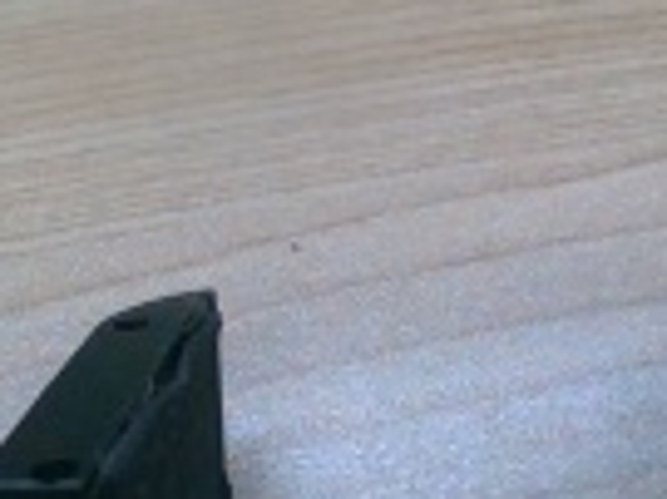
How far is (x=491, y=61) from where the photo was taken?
141 millimetres

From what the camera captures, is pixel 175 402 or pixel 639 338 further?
pixel 639 338

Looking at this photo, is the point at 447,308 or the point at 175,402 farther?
the point at 447,308

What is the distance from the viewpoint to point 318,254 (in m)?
0.125

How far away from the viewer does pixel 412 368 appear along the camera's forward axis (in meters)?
0.117

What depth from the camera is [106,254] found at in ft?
0.413

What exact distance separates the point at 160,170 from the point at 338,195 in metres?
0.022

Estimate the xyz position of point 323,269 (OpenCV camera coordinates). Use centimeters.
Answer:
(-0.1, 0.2, 12.4)

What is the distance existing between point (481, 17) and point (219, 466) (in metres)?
0.075

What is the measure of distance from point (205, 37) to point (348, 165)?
0.028 metres

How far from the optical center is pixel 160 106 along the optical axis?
0.138 metres

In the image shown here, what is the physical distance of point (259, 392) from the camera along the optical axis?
0.380 ft

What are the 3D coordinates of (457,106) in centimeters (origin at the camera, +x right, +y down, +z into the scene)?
(1.6, -1.8, 13.7)

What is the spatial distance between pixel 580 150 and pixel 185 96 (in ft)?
0.164

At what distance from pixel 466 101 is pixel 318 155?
0.81 inches

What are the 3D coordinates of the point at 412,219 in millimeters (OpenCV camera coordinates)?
(10, -3, 127)

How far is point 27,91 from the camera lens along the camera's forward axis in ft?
0.459

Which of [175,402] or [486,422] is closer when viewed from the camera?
[175,402]

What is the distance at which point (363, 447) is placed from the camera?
0.367 feet

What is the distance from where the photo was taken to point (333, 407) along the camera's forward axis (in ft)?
0.376

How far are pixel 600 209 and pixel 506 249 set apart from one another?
13 millimetres
